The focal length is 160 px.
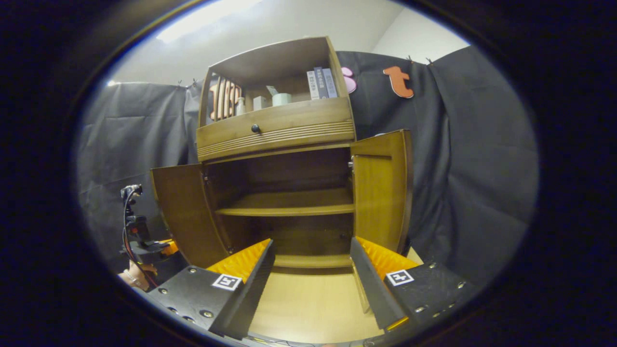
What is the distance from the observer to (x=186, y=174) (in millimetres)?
212

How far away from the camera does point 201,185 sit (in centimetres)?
24.7

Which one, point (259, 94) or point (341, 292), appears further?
point (259, 94)

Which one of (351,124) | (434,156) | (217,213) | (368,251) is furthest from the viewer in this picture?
(434,156)

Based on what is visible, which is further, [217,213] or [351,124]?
[217,213]

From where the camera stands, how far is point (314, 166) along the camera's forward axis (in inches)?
16.29

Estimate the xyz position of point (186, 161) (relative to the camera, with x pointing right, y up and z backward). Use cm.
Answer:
(-41.3, 5.9, -40.6)

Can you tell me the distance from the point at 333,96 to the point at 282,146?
189 millimetres

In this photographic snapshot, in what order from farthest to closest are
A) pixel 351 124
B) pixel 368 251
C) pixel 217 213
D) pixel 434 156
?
pixel 434 156 > pixel 217 213 > pixel 351 124 > pixel 368 251

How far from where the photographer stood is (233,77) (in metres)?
0.344

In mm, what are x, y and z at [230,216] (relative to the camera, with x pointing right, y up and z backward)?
(-185, -107, -323)

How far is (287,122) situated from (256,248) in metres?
0.190

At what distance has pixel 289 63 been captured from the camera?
323 mm

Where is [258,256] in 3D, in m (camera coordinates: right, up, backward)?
(-0.039, -0.071, -0.103)

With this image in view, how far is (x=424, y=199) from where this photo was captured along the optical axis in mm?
390

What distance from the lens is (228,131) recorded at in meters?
0.228

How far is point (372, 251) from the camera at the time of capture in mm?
102

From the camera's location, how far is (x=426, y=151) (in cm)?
37.1

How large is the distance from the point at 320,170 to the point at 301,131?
21.1cm

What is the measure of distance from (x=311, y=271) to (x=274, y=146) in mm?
315

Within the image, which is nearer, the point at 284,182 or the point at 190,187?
the point at 190,187

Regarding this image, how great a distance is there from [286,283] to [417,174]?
48.3cm

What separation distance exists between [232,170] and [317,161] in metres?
0.226
